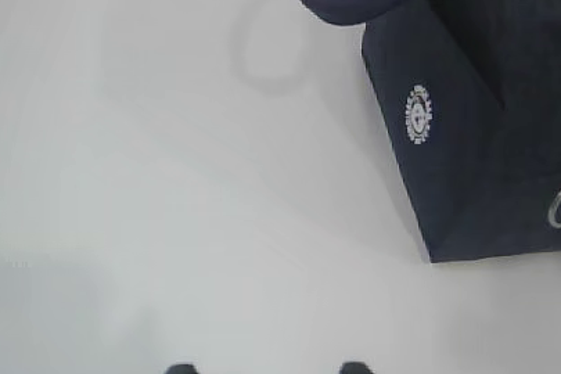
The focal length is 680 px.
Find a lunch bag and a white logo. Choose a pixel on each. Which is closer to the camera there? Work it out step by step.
Lunch bag: at (528, 47), depth: about 29.7 cm
White logo: at (417, 112), depth: about 40.0 cm
Compare the depths: 29.7 < 40.0
Closer to the camera: lunch bag
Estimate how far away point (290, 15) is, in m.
0.582
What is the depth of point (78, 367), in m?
0.394
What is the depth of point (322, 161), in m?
0.477
